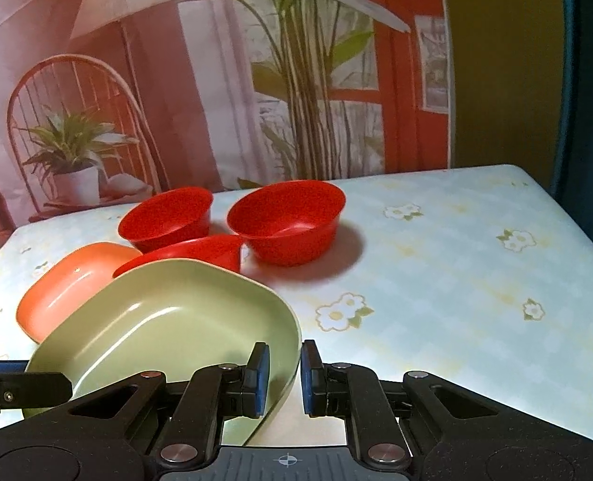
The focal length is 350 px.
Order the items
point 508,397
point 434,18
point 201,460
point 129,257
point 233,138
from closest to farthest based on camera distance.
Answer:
point 201,460 → point 508,397 → point 129,257 → point 434,18 → point 233,138

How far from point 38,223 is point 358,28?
689 millimetres

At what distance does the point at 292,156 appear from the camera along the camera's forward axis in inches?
22.33

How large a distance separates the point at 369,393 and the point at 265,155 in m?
0.532

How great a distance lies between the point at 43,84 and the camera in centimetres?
51.8

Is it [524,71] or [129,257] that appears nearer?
[129,257]

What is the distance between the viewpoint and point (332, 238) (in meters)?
0.344

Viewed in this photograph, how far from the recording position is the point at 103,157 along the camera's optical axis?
607 millimetres

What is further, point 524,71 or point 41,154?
point 41,154

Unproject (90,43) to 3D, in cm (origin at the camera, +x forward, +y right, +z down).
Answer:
(47.0, -35.6, -35.6)

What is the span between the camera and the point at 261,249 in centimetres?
31.9

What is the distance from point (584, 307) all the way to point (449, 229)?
0.551 feet

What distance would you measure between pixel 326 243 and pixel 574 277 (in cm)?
25.3

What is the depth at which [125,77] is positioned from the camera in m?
0.510

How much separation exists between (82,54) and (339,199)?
0.538 meters

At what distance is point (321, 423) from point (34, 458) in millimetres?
180

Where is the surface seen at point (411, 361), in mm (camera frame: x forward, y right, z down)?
(229, 81, 84)

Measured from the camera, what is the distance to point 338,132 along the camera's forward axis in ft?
1.723

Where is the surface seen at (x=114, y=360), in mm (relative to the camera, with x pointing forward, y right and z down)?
(175, -105, 67)

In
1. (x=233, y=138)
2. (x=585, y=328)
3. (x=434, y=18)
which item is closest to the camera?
(x=585, y=328)

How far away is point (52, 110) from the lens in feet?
1.812

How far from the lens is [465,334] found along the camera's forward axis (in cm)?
23.9

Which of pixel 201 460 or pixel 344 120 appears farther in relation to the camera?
pixel 344 120
